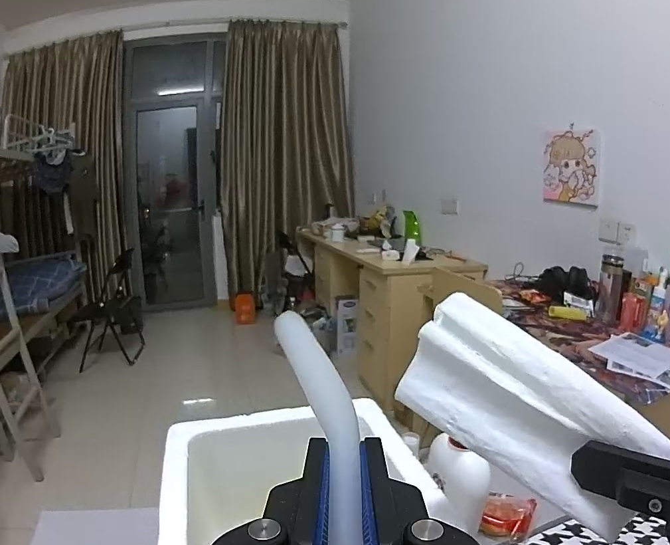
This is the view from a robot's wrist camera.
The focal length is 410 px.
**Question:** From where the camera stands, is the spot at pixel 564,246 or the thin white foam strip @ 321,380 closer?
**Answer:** the thin white foam strip @ 321,380

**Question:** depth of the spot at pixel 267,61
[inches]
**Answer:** 134.5 inches

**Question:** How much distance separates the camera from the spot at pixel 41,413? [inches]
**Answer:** 71.1 inches

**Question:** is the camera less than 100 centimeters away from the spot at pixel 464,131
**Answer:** no

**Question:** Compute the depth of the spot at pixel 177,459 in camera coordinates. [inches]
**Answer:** 10.1 inches

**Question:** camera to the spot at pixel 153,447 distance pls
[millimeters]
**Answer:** 1620 millimeters

